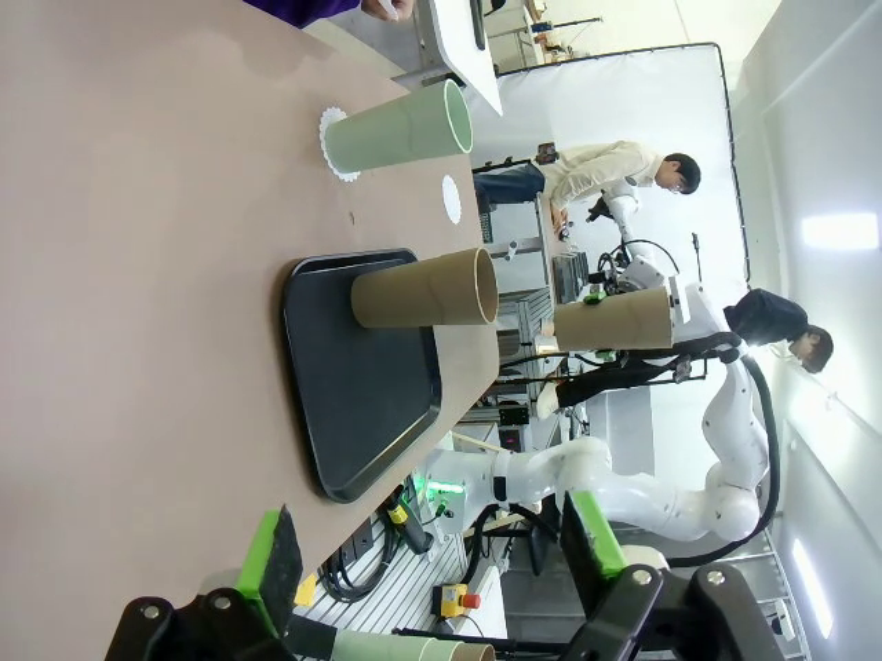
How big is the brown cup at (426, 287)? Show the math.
True size: about 17.1 cm
Edges: (351, 291), (497, 285)
Size in pixels = sqrt((497 - 351)^2 + (291 - 285)^2) = 146 px
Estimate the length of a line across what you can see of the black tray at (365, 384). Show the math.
True size: about 26.3 cm
Edges: (342, 256), (383, 471)
Size in pixels = sqrt((383 - 342)^2 + (471 - 256)^2) = 219 px
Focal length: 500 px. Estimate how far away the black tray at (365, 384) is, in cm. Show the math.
Distance from the camera = focal length * true size / size in pixels = 500 * 26.3 / 219 = 60.0 cm
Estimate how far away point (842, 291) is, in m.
2.437
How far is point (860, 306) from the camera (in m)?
2.232
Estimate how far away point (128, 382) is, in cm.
29.7
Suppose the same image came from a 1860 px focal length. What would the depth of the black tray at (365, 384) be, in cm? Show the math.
Distance from the camera = focal length * true size / size in pixels = 1860 * 26.3 / 219 = 223.4 cm
